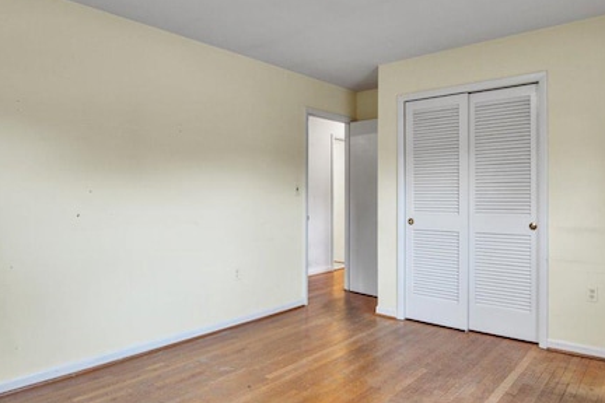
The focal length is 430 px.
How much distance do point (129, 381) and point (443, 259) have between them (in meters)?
2.63

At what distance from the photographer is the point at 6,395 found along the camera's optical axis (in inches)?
111

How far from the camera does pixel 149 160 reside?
3480mm

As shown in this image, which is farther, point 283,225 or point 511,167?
point 283,225

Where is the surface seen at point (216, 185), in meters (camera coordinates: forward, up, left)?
(3.92, 0.15, 0.75)

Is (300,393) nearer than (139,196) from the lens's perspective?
Yes

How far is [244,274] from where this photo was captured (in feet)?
13.7

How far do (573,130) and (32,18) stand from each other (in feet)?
12.5

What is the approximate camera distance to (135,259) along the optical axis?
3420 millimetres

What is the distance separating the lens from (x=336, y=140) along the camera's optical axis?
6770 mm

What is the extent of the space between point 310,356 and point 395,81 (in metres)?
2.63

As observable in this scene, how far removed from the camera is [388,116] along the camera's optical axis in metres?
4.13

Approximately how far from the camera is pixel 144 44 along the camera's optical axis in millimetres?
3421

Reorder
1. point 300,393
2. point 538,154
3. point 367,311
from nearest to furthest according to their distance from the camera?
point 300,393
point 538,154
point 367,311

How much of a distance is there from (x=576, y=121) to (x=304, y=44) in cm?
228

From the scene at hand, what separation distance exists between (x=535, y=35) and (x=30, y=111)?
3664mm

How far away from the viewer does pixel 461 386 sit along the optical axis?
2.63 metres

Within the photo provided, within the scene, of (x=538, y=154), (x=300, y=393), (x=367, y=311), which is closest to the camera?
(x=300, y=393)

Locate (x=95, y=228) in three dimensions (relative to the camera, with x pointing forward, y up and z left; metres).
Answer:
(3.21, -0.19, 1.44)

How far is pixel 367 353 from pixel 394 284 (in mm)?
1029

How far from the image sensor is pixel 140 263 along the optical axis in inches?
136

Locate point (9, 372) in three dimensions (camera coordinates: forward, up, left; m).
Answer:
(2.87, -1.05, 1.77)

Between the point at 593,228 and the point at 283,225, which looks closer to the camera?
the point at 593,228
